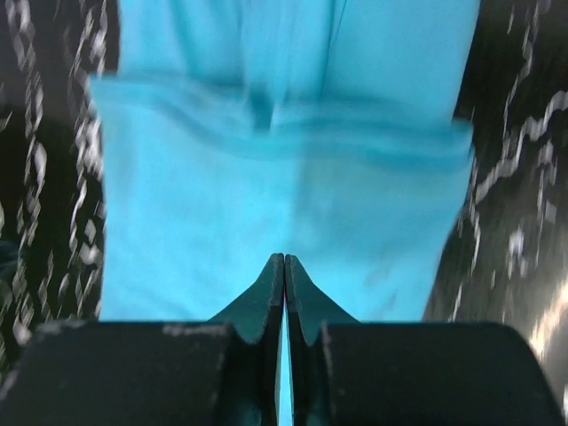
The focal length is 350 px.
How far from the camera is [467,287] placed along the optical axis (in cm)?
17.5

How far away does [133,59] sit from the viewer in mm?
201

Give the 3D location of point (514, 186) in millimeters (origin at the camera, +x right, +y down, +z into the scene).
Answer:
(103, -14, 156)

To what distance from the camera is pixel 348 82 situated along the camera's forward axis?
6.06 inches

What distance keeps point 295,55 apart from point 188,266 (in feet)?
0.476

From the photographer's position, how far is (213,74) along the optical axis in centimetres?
18.4

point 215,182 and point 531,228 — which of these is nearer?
point 531,228

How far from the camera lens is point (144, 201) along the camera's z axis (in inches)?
8.83

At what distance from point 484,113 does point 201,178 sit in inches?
5.79

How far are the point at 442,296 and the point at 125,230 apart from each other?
202mm

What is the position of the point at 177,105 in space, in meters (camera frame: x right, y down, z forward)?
(-0.061, -0.062, 0.192)

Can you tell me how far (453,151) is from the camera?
15.0 cm

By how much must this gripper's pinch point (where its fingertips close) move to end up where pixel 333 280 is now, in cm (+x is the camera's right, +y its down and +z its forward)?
(2.5, 1.3, 3.2)

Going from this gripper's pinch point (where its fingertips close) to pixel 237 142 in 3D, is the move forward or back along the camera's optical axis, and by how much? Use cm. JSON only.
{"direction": "forward", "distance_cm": 3.0}

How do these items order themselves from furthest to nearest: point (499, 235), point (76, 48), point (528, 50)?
point (76, 48), point (499, 235), point (528, 50)

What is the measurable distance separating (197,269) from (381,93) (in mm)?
152

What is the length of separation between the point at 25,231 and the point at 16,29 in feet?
0.511

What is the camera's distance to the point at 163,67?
0.641 ft

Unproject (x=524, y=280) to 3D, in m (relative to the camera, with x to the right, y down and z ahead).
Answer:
(0.114, 0.031, 0.165)

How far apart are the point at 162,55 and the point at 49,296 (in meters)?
0.243

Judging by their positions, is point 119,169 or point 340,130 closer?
point 340,130

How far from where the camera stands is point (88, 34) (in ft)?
0.705

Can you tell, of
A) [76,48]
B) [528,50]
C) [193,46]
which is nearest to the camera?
[528,50]

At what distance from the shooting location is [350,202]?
0.165 metres

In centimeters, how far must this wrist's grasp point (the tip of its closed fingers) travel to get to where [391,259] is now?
5.5

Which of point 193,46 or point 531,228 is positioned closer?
point 531,228

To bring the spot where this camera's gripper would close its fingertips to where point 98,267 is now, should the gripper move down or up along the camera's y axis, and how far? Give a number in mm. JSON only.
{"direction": "down", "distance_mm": 21}
